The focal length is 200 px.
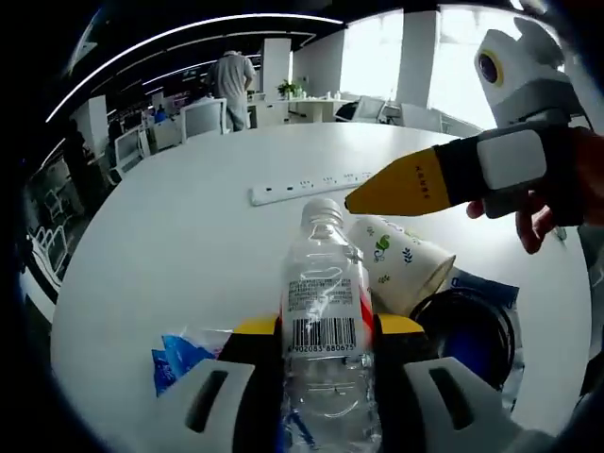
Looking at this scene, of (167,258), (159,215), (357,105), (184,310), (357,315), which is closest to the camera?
(357,315)

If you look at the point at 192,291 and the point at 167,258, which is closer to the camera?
the point at 192,291

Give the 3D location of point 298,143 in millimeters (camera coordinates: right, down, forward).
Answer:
(-62, -240, 506)

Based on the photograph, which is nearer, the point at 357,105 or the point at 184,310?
the point at 184,310

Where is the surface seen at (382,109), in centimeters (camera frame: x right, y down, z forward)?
(75.1, -151.4, 204.3)

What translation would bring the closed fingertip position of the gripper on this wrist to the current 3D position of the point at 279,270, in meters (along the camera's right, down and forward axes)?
(-0.037, -0.014, 0.062)

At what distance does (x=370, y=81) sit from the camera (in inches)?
108.13

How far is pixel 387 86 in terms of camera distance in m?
2.476

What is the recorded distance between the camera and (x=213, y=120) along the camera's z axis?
143.9 cm

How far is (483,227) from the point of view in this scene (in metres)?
0.257

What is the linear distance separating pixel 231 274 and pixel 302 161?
0.964 ft

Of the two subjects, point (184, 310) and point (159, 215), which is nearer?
point (184, 310)

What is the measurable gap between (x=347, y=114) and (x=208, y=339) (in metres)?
2.552

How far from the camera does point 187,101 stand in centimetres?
182.5

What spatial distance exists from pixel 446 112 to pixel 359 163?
246.9cm

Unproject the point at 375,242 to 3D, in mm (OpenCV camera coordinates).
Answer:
(39, 7, 143)

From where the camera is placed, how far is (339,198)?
11.36 inches

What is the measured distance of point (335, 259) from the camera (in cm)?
10.4

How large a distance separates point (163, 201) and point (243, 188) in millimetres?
163

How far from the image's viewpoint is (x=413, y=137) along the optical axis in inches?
29.02

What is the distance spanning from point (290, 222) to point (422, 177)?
188mm

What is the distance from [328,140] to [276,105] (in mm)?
2537

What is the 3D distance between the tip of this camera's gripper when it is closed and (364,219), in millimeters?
82

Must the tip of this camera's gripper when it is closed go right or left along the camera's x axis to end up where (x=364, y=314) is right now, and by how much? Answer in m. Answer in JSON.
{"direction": "right", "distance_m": 0.023}

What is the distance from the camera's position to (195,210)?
25.6cm

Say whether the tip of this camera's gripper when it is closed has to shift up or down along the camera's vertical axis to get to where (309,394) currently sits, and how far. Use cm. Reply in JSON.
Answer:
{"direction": "down", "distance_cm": 1.9}

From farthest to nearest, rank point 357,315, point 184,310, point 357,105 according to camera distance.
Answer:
1. point 357,105
2. point 184,310
3. point 357,315
